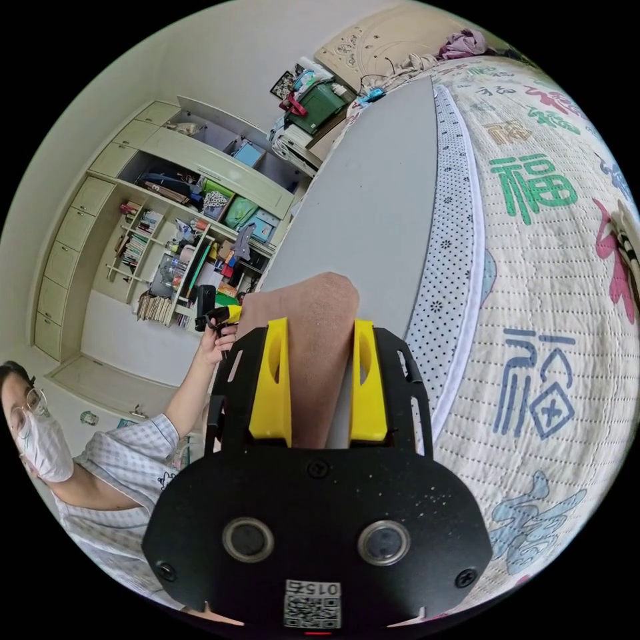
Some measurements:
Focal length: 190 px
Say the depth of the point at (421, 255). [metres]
0.19 m

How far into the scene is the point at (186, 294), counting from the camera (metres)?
2.04 m

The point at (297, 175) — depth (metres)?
2.42 m

